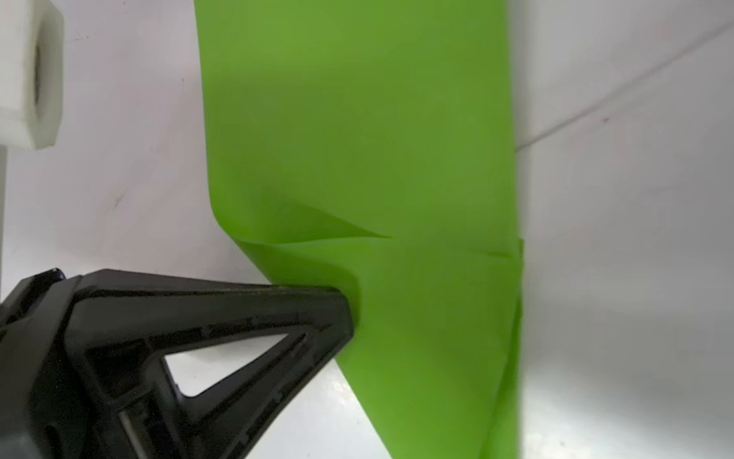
> Say the depth of point (515, 444). Answer in cm.
12.4
> Point (209, 306) and point (90, 348): which of them is farther from the lens?
point (209, 306)
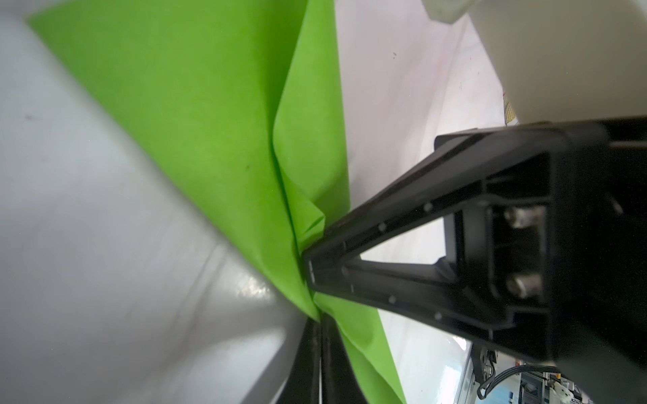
> Say the depth of point (345, 313). Answer in cm.
10.6
> Point (577, 296) and point (270, 371): which of them is farther from the lens?
point (270, 371)
